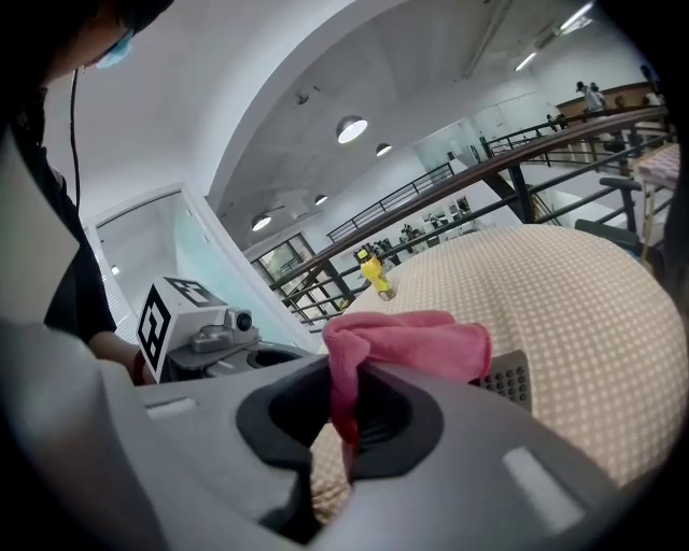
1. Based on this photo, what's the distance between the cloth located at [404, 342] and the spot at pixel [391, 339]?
0.009m
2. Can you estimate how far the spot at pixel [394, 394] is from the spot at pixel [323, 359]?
0.048m
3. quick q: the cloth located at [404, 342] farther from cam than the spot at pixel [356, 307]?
No
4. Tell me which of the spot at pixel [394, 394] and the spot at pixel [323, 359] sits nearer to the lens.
The spot at pixel [394, 394]
